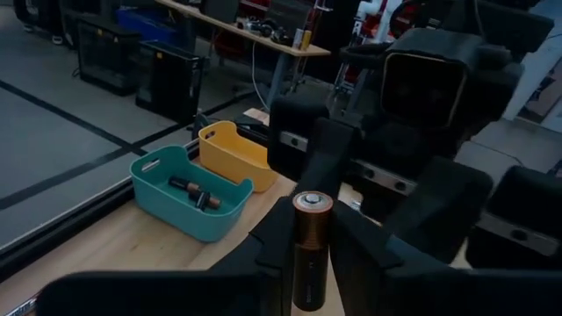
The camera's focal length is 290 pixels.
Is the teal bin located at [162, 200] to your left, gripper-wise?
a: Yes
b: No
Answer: a: Yes
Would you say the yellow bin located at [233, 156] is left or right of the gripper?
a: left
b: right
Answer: a: left
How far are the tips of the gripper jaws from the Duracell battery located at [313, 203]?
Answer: 1.4 centimetres
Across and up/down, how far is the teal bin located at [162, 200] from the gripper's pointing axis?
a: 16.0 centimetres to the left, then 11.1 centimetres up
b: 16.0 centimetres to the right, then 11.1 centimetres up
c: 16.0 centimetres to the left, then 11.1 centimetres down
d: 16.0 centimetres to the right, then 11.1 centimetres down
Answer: c: 16.0 centimetres to the left, then 11.1 centimetres down
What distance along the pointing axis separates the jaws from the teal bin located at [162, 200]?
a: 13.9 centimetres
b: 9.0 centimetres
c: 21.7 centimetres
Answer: c: 21.7 centimetres
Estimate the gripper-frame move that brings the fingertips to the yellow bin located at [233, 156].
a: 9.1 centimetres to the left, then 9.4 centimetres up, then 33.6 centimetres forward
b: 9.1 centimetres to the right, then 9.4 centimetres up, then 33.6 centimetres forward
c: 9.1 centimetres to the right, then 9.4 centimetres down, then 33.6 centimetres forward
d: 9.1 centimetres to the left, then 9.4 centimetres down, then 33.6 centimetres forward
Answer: d: 9.1 centimetres to the left, then 9.4 centimetres down, then 33.6 centimetres forward
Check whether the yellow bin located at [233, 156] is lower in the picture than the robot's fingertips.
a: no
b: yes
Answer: a: no
